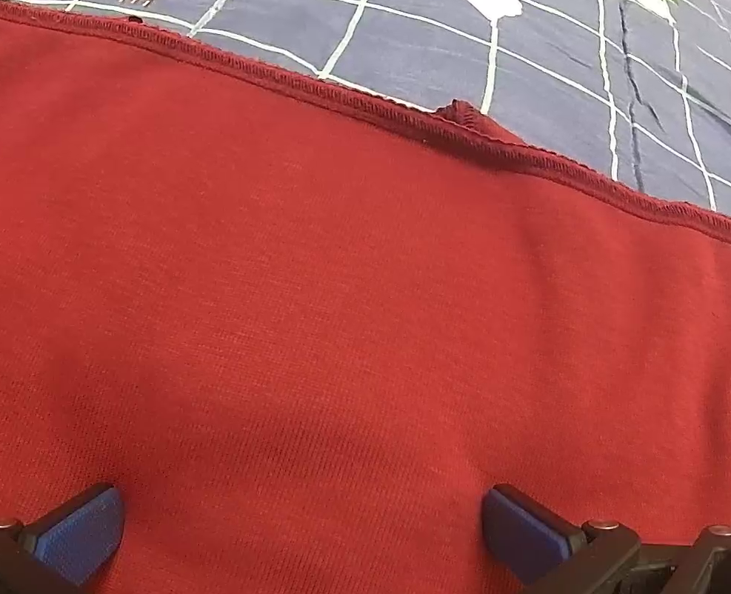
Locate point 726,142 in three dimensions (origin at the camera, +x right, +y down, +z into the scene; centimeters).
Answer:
(23.0, -10.3, 28.8)

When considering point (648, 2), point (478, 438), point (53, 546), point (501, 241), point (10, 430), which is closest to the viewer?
point (53, 546)

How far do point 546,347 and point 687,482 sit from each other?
0.220 feet

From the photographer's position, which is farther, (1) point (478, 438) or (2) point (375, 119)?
(2) point (375, 119)

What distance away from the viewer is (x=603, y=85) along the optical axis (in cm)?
27.6

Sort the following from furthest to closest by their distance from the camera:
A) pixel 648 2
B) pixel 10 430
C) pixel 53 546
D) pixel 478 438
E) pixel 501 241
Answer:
pixel 648 2
pixel 501 241
pixel 478 438
pixel 10 430
pixel 53 546

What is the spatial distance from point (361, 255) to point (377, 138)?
0.052 metres

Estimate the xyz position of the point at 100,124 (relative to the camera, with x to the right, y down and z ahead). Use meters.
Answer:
(-0.095, -0.066, 0.180)

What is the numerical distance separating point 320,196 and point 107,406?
9.7 cm

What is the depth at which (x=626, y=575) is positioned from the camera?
0.251ft

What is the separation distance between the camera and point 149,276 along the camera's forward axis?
0.523 ft

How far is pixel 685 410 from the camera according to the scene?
164mm

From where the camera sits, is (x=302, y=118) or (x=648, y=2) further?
(x=648, y=2)

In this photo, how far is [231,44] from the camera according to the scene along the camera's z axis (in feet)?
0.757

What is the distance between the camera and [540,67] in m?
0.268

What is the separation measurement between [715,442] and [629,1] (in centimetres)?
32.1

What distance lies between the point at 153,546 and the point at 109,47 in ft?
0.602

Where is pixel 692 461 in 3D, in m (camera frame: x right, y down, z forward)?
(0.111, 0.051, 0.155)

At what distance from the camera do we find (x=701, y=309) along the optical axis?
0.591ft

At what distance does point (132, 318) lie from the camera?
0.152 metres

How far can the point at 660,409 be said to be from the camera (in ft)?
0.541

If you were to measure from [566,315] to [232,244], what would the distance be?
0.113 m

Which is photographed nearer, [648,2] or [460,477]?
[460,477]
